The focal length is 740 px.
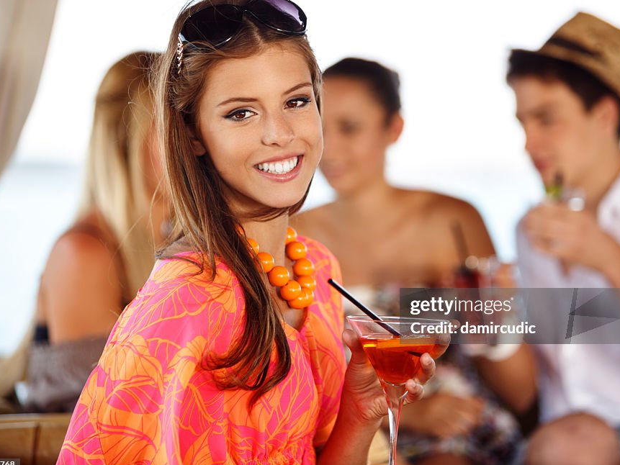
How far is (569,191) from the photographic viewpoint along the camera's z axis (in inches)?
139

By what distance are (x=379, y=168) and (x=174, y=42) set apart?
7.56 feet

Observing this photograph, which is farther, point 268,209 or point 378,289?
point 378,289

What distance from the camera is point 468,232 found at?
3.55m

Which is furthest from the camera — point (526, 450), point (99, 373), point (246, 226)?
point (526, 450)

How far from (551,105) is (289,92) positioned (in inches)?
99.4

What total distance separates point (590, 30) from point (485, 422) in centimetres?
187

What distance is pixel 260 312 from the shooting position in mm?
1272

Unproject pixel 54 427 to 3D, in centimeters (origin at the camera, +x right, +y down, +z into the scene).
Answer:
(-74, 56, 216)

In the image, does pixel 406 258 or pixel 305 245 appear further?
pixel 406 258

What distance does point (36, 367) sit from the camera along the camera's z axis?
2721 millimetres

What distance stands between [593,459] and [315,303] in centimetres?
201

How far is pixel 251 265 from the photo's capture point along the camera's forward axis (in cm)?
131

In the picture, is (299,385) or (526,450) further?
(526,450)

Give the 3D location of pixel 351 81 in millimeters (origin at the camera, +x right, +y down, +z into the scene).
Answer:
(196, -706, 3482)

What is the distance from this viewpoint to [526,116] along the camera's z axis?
11.6ft

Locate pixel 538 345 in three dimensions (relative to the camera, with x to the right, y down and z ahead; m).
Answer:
(1.06, 0.53, 3.44)

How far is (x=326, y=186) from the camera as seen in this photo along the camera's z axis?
11.7 ft

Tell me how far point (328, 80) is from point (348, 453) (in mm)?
2358

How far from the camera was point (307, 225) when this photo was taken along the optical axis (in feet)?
11.7

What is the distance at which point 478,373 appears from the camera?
3.36m

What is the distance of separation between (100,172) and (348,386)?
189 cm

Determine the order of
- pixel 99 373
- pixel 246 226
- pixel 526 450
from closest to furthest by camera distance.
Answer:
pixel 99 373, pixel 246 226, pixel 526 450
